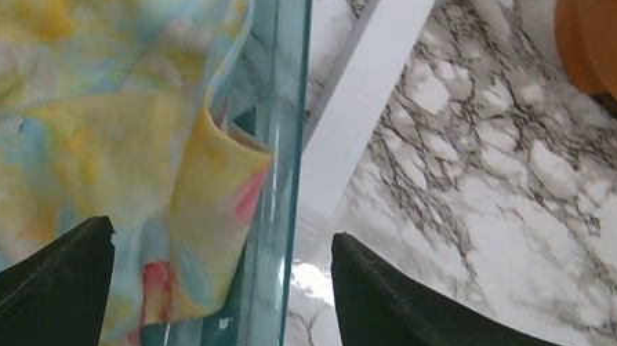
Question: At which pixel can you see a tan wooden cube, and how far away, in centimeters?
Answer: Tan wooden cube not found

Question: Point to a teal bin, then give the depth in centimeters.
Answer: (289, 119), 20.7 cm

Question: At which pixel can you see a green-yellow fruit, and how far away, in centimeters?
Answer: Not in view

